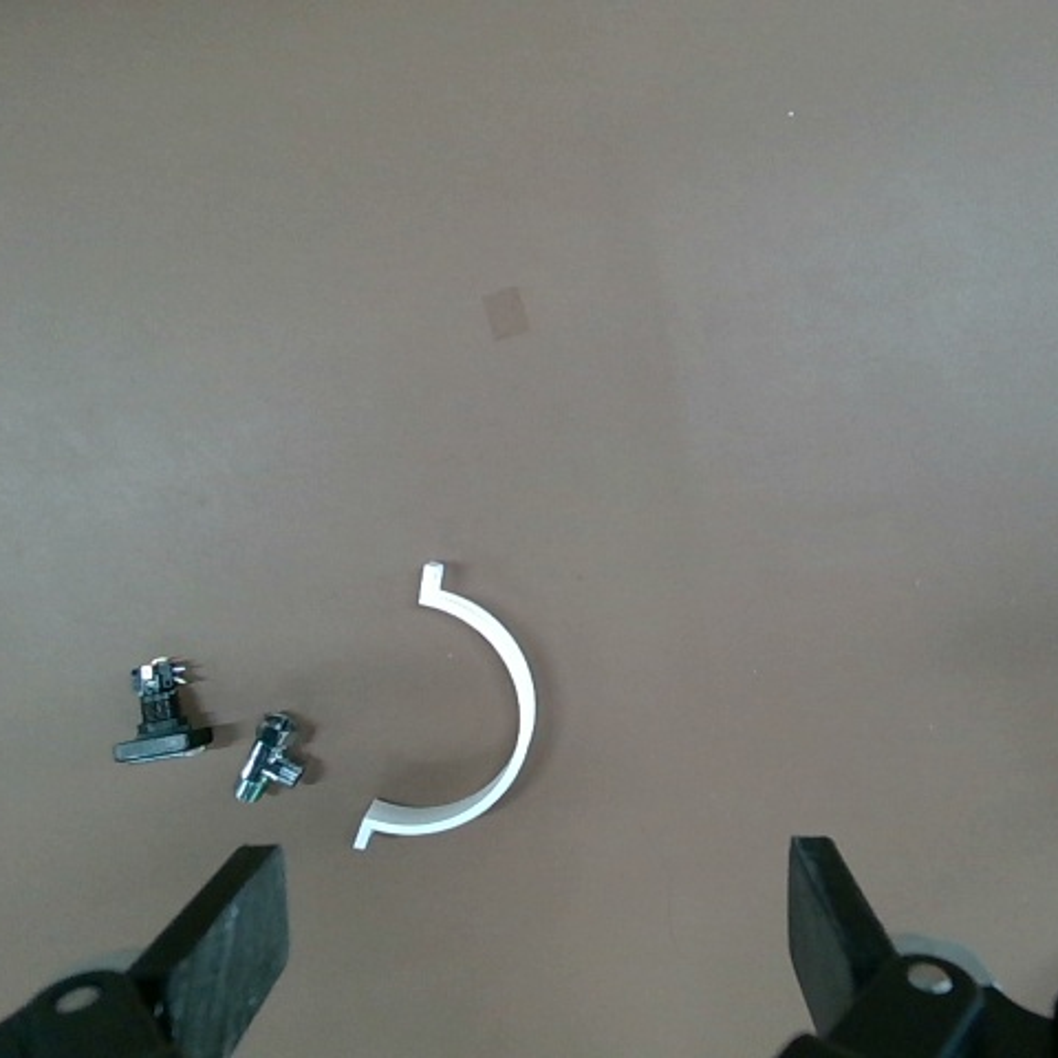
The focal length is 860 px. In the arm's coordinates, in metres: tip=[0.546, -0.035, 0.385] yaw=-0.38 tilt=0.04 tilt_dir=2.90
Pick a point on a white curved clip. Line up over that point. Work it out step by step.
White curved clip: pixel (384, 816)
Where the gripper would land: (605, 577)
Error right in the image ≈ -0.149 m
Error up in the image ≈ -0.155 m
Image right, in the arm's axes = (cos(yaw), sin(yaw)) = (cos(-0.38), sin(-0.38)) = (0.929, -0.371)
Image up, in the arm's axes = (-sin(yaw), cos(yaw)) = (0.371, 0.929)
Move = error right × image right + error up × image up = -0.149 × (0.929, -0.371) + (-0.155) × (0.371, 0.929) = (-0.196, -0.089) m
New position = tip + move = (0.546, -0.035) + (-0.196, -0.089) = (0.350, -0.124) m
Length of the move = √((-0.196)² + (-0.089)²) = 0.215 m
Lined up before moving (within 0.02 m)? 0.215 ≥ 0.02, so no
